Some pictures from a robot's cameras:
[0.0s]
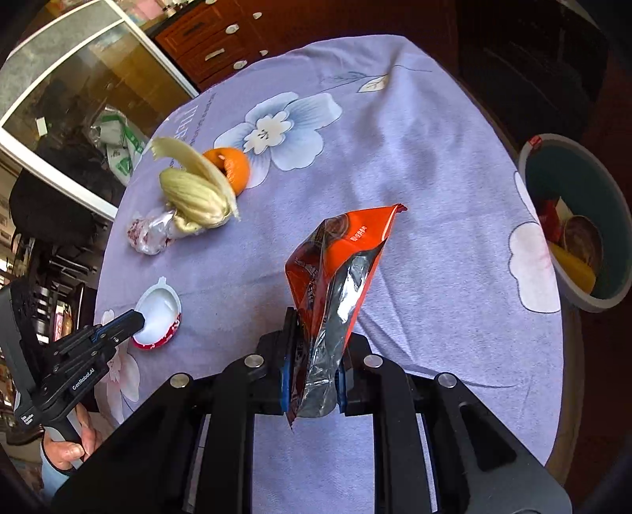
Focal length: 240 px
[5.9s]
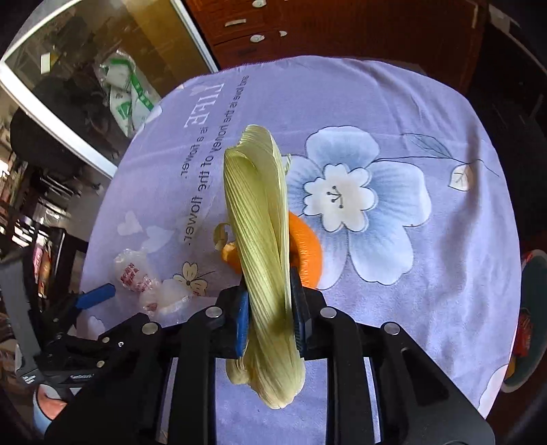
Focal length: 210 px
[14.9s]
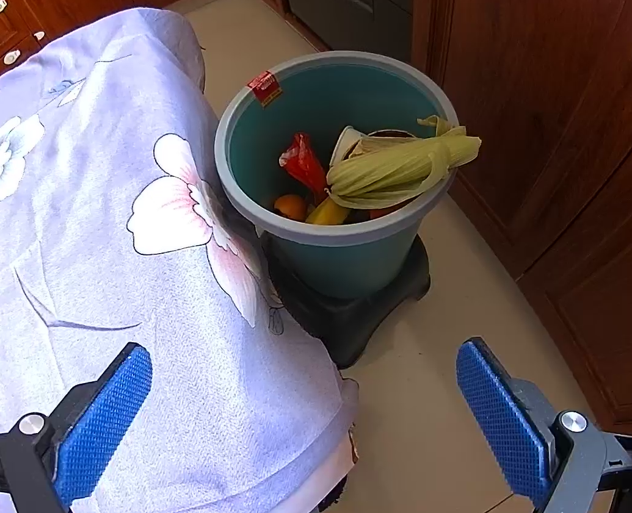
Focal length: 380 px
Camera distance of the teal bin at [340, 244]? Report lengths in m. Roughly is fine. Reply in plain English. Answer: It's roughly 0.30 meters from the lens.
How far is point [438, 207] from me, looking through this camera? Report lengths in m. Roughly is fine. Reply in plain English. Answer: The camera is 0.76 meters from point [438, 207].
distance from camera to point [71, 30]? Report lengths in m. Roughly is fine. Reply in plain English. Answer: Approximately 1.02 meters.
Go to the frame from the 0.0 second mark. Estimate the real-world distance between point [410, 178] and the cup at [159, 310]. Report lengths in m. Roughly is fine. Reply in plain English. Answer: Approximately 0.25 meters.
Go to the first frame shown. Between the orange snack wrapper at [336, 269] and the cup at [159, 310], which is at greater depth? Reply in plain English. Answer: The cup is further.
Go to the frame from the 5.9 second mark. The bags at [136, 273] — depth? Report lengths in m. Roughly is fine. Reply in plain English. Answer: The camera is 0.17 meters from the bags at [136, 273].
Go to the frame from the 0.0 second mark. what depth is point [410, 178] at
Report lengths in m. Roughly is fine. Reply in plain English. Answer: Maybe 0.17 meters.
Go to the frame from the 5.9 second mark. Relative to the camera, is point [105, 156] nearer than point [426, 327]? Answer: No
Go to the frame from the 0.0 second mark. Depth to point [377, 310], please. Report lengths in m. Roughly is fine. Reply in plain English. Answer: It's roughly 0.14 meters from the lens.
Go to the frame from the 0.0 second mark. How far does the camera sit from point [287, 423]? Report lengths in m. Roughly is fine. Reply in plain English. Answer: 0.14 meters.
